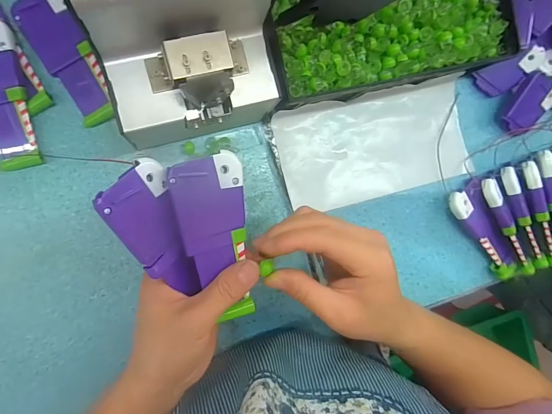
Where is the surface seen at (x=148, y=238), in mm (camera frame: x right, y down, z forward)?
(-86, 21, 212)

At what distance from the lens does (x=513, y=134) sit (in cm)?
40.5

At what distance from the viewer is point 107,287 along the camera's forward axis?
300 millimetres

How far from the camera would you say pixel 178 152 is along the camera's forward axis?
311 mm

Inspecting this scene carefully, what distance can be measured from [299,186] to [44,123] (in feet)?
0.798

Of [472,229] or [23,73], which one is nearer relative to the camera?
[23,73]

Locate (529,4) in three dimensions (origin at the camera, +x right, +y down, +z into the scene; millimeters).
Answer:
(255, -205, 362)

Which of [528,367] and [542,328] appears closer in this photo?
[528,367]

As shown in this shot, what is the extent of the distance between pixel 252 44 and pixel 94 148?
17.2cm

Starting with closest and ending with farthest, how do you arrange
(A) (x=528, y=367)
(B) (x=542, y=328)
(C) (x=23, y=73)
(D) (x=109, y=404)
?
1. (D) (x=109, y=404)
2. (C) (x=23, y=73)
3. (A) (x=528, y=367)
4. (B) (x=542, y=328)

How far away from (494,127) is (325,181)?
21.6 centimetres

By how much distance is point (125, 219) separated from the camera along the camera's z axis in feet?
0.661

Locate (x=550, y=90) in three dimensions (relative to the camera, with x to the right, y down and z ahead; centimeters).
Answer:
(29.4, -12.6, 38.7)

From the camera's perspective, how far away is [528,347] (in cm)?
75.4

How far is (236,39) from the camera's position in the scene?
24.8 cm

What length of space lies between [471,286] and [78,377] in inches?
16.99

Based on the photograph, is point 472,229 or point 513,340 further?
point 513,340

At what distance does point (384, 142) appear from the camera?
37.0cm

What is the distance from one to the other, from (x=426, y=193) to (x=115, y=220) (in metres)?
0.325

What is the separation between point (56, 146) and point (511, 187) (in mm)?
452

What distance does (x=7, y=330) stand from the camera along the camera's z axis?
0.913ft

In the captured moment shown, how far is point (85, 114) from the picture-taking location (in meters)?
0.289

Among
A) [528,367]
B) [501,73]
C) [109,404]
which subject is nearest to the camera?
[109,404]
